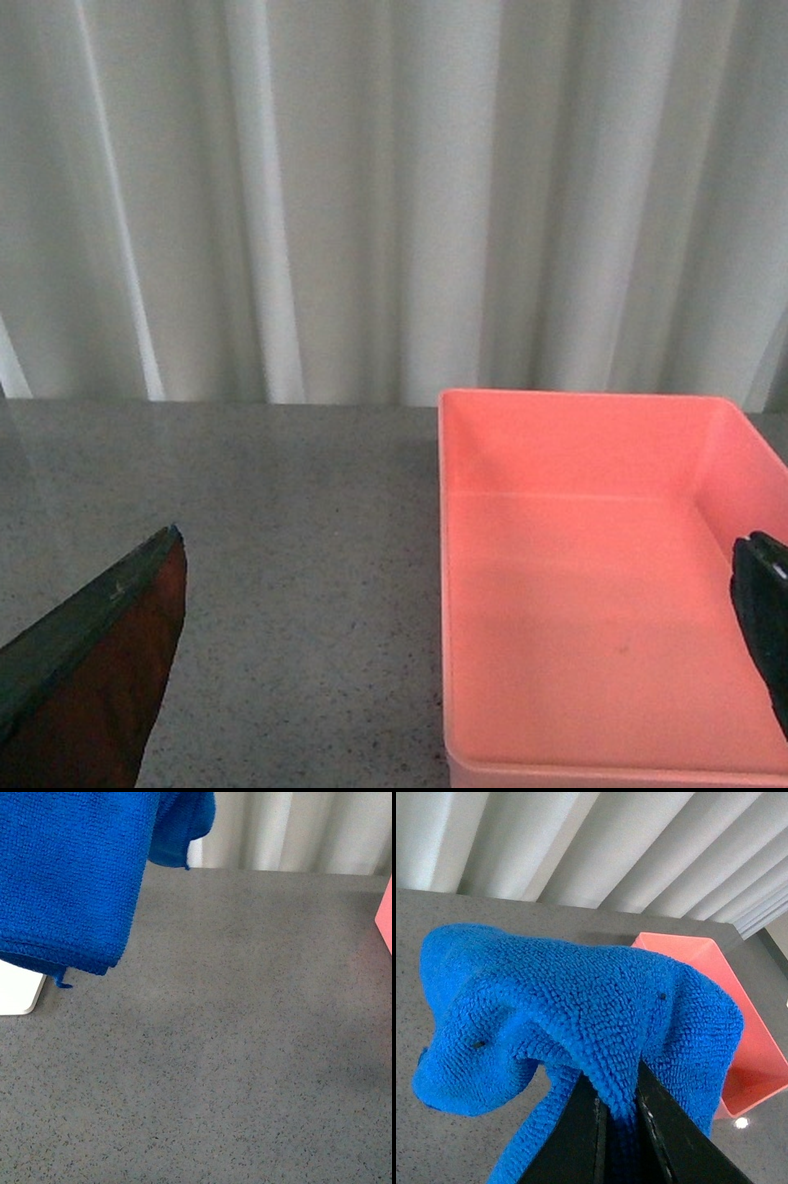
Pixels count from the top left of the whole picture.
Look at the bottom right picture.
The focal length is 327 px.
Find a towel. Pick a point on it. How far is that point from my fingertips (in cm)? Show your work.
Where the fingertips would meet: at (608, 1061), depth ≈ 10.2 cm
Towel: at (565, 1013), depth ≈ 8.2 cm
Ahead = object depth - fingertip depth = 8.2 - 10.2 = -2.0 cm
Right of the fingertips ≈ -1.3 cm
Down from the fingertips ≈ -1.6 cm
Straight-line distance = √(ahead² + right² + down²) = √((-2.0)² + (-1.3)² + (-1.6)²) = 2.9 cm
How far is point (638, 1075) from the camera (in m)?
0.081
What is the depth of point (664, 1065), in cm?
11.3
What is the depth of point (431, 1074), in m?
0.117
